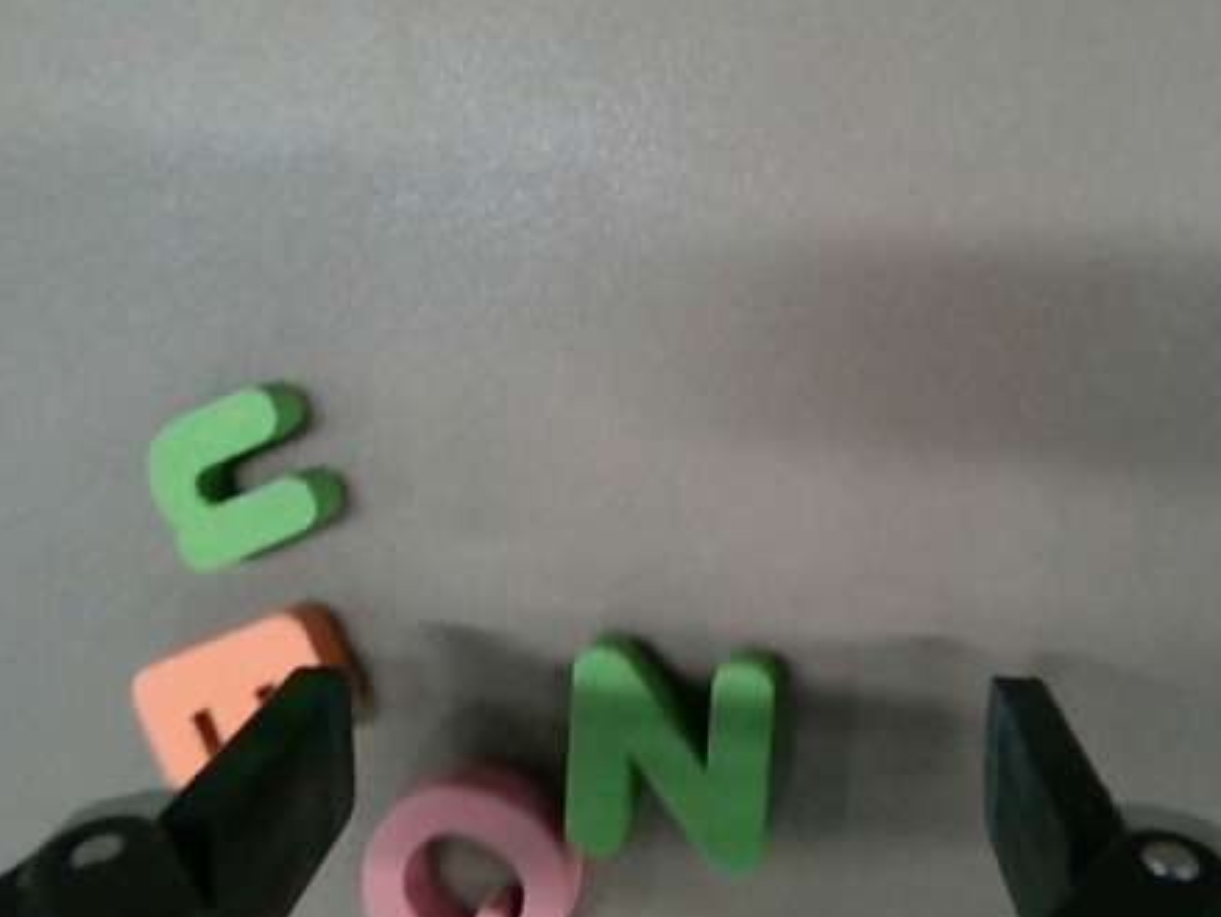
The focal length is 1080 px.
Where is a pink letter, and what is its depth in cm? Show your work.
Pixel: (486, 806)
Opposite edges: (363, 871), (581, 871)
Apparent size = 581 - 363 = 218 px
Actual size ≈ 3.4 cm
Distance = focal length × actual size / apparent size = 1080 × 3.4 / 218 = 16.8 cm
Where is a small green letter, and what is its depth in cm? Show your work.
Pixel: (628, 726)
Opposite edges: (571, 743), (771, 763)
Apparent size = √((771 - 571)² + (763 - 743)²) = 201 px
Actual size ≈ 2.9 cm
Distance = focal length × actual size / apparent size = 1080 × 2.9 / 201 = 15.6 cm
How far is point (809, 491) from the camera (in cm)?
15.9
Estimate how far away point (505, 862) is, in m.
0.168
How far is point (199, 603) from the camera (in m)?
0.172
